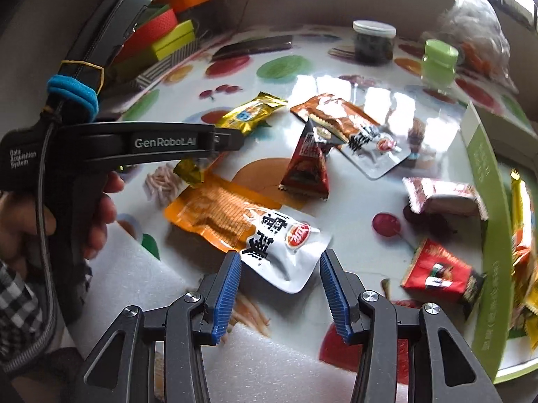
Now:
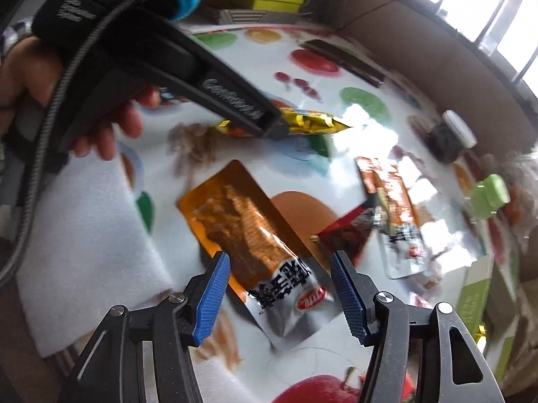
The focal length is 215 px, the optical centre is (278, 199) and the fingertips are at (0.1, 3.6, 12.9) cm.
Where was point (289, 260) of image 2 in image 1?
[265, 214]
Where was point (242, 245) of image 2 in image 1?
[223, 218]
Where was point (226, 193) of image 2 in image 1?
[200, 194]
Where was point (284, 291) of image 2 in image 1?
[272, 236]
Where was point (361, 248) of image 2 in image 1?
[323, 169]
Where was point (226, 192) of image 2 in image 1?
[200, 193]
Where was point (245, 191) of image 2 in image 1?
[214, 185]
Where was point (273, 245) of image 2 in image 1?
[249, 208]
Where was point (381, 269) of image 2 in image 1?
[360, 175]
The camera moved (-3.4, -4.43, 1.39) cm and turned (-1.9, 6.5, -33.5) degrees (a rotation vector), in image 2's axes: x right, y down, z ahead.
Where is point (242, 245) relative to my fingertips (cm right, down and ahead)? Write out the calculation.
In image 1: (223, 218)
Lens distortion: small
Corrected for the turn = (223, 218) rotated by (1.9, -6.5, 33.5) degrees = (198, 170)
Parallax in y = 170 - 245 = -75 px
Pixels from centre = 170 - 199 = -29 px
Depth = (focal length * move down - pixels from centre * move ahead) / parallax = (215 * (-4.43) - (-29) * 1.39) / (-75) = (-952.45 - (-40.31)) / (-75) = -912.14 / (-75) = 12.2 cm
Right of the camera = (x - centre x) * depth / focal length = (242 - 278) * 12.2 / 215 = -2.0 cm
Down from the camera = (y - centre y) * depth / focal length = (245 - 199) * 12.2 / 215 = 2.6 cm
Offset = (right, down, depth) - fingertips = (-2.0, 2.6, 12.2) - (0.1, 3.6, 12.9) = (-2.1, -1.0, -0.7) cm
Between the fingers? maybe
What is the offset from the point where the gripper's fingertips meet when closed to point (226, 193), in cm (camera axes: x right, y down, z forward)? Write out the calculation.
In image 1: (200, 194)
Lens distortion: small
Corrected for the turn = (200, 194) rotated by (1.9, -6.5, 33.5) degrees = (191, 135)
Parallax in y = 135 - 193 = -58 px
Pixels from centre = 135 - 199 = -64 px
Depth = (focal length * move down - pixels from centre * move ahead) / parallax = (215 * (-4.43) - (-64) * 1.39) / (-58) = (-952.45 - (-88.96)) / (-58) = -863.49 / (-58) = 14.9 cm
Right of the camera = (x - centre x) * depth / focal length = (226 - 278) * 14.9 / 215 = -3.6 cm
Down from the camera = (y - centre y) * depth / focal length = (193 - 199) * 14.9 / 215 = -0.4 cm
Offset = (right, down, depth) - fingertips = (-3.6, -0.4, 14.9) - (0.1, 3.6, 12.9) = (-3.7, -4.0, 2.0) cm
Between the fingers? no
